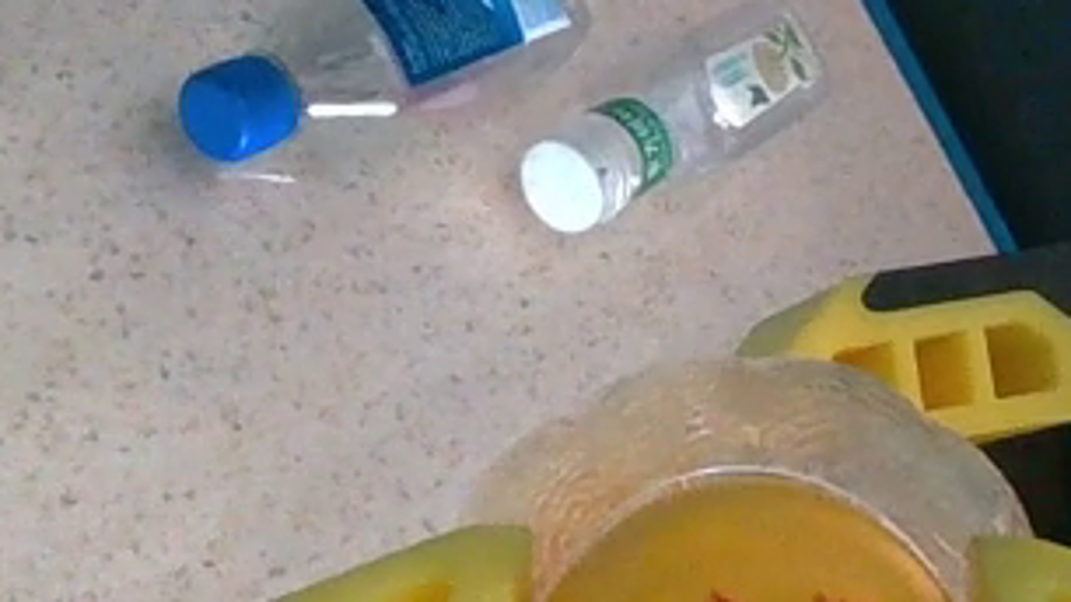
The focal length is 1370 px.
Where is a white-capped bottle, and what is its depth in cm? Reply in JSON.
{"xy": [740, 78], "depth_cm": 56.7}
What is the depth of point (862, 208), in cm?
70.4
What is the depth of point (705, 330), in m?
0.579
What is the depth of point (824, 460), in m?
0.085
